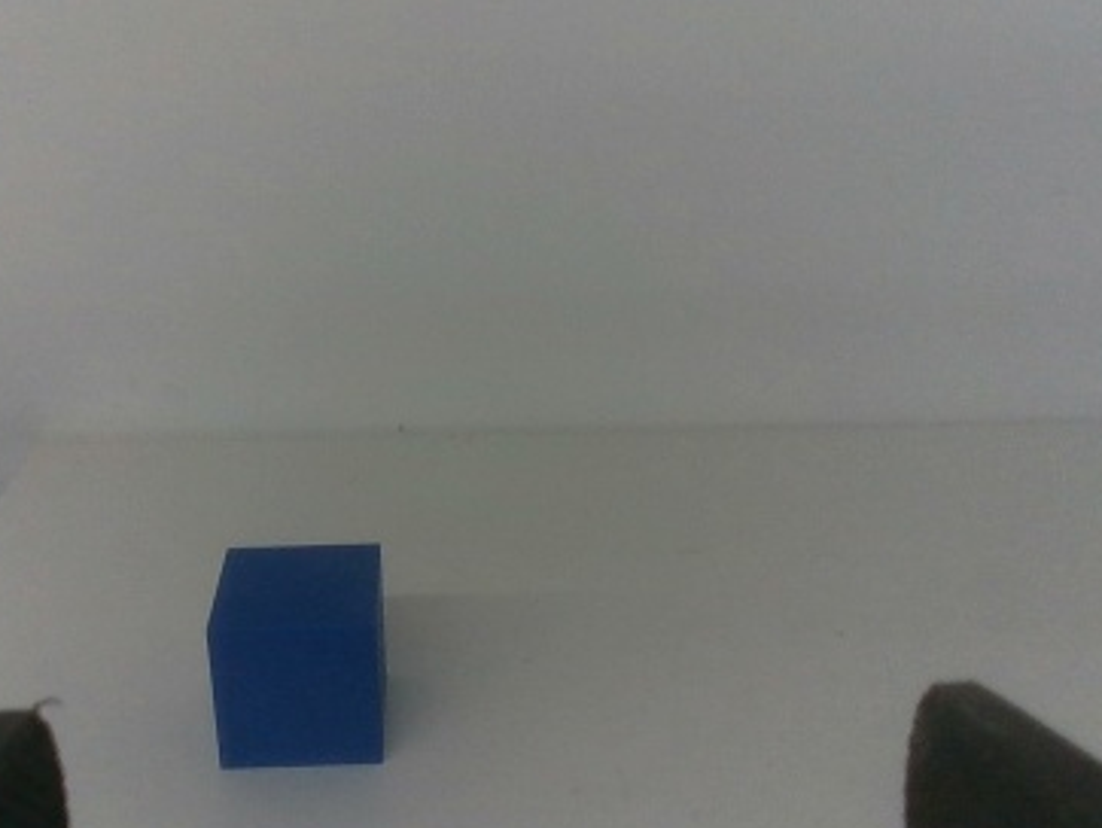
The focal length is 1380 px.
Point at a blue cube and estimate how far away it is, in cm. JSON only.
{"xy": [296, 640], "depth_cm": 40.5}
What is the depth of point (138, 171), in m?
0.597
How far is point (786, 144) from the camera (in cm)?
58.9
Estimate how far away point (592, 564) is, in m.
0.535
